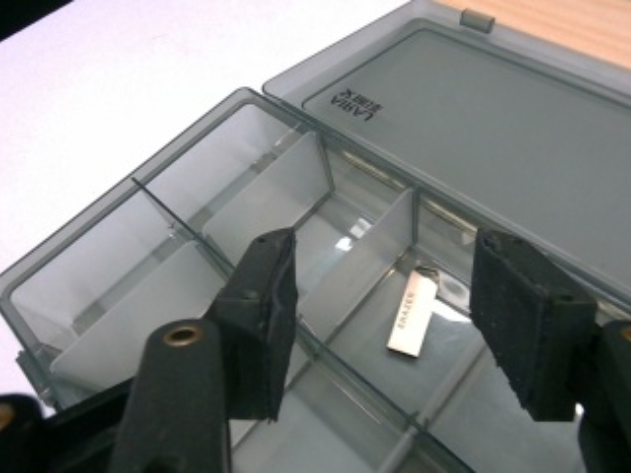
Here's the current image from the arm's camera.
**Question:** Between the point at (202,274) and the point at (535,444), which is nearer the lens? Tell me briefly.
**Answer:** That would be the point at (535,444).

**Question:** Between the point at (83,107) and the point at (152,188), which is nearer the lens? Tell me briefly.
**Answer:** That would be the point at (152,188).

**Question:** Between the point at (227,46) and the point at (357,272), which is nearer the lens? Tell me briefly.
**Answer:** That would be the point at (357,272).

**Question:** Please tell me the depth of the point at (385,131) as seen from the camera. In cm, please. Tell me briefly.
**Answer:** I'd say 20.6cm.

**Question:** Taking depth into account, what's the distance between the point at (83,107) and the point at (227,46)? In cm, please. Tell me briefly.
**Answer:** Approximately 9.9cm.

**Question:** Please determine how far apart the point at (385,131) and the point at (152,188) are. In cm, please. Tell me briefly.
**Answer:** The distance is about 10.9cm.

